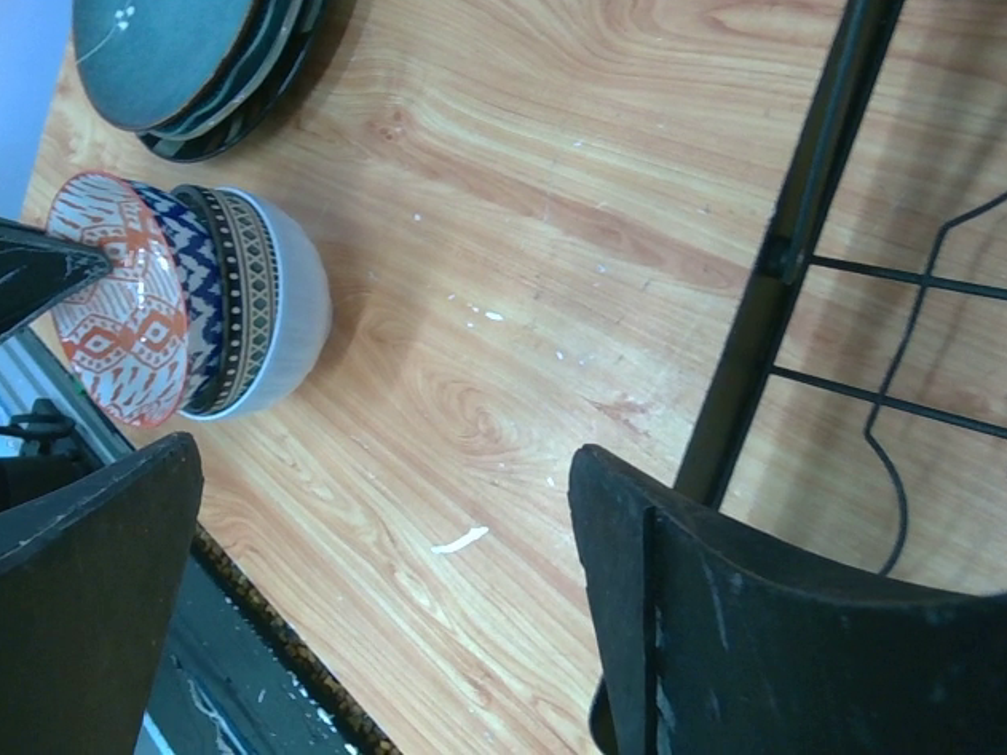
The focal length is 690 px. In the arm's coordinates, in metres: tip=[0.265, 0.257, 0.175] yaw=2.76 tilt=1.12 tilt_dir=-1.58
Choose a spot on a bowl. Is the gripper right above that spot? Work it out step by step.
Bowl: pixel (122, 324)
Spot straight below the gripper: (638, 447)
Gap right in the image ≈ -0.199 m
Gap up in the image ≈ 0.057 m
Image right, in the arm's axes = (cos(yaw), sin(yaw)) = (cos(2.76), sin(2.76)) = (-0.928, 0.372)
Image up, in the arm's axes = (-sin(yaw), cos(yaw)) = (-0.372, -0.928)
Move = gap right · image right + gap up · image up = -0.199 · (-0.928, 0.372) + 0.057 · (-0.372, -0.928) = (0.163, -0.127) m
New position = tip + move = (0.265, 0.257) + (0.163, -0.127) = (0.428, 0.130) m
Distance to move = √(0.163² + (-0.127)²) = 0.207 m
Lined up (within 0.02 m)? 0.207 ≥ 0.02, so no
